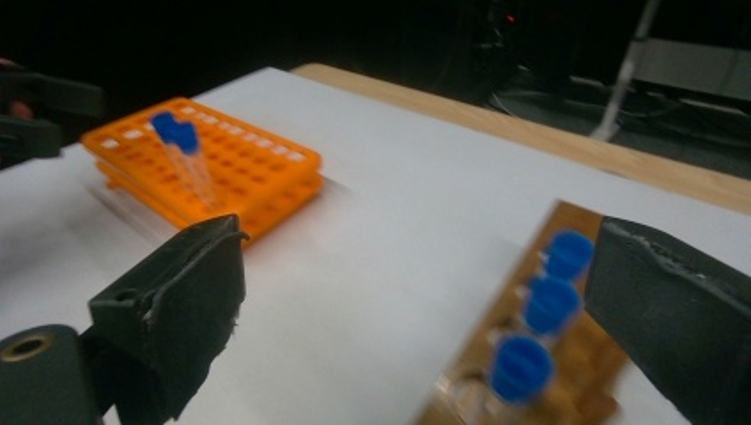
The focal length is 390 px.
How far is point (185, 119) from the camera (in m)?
0.428
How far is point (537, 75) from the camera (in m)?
1.845
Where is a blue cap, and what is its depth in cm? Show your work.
Position in the image: (523, 362)
Opposite edges: (504, 400), (535, 340)
Apparent span = sqrt((535 - 504)**2 + (400 - 340)**2) = 68 px
Physical span ~ 2.0 cm
Distance = focal length * physical span / apparent span = 390 * 2.0 / 68 = 11.5 cm
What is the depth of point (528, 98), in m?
1.916
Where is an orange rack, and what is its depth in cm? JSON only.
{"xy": [266, 179], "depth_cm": 33.5}
